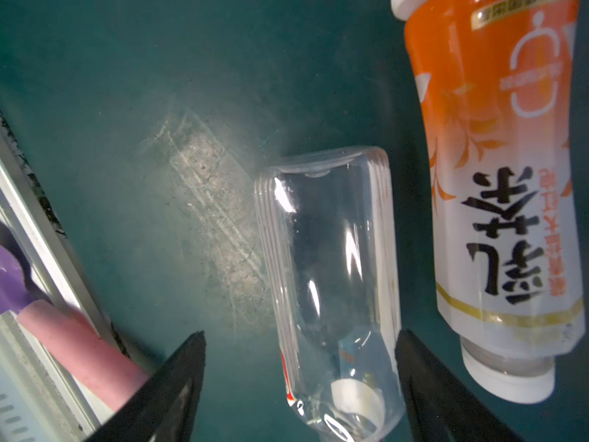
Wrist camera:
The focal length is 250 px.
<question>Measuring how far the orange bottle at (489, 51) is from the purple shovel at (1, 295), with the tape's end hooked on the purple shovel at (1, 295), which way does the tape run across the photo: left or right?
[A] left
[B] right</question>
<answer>B</answer>
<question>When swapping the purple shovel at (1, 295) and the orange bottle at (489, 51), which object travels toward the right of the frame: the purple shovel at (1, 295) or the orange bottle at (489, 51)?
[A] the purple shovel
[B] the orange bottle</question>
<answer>A</answer>
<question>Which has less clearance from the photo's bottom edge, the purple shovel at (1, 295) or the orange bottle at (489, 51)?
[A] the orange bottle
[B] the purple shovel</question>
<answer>B</answer>
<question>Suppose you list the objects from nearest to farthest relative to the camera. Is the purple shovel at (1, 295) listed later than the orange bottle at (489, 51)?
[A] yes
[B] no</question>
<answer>A</answer>
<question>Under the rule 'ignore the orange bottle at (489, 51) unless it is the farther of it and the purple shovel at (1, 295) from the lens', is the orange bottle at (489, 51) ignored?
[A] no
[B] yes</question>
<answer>B</answer>
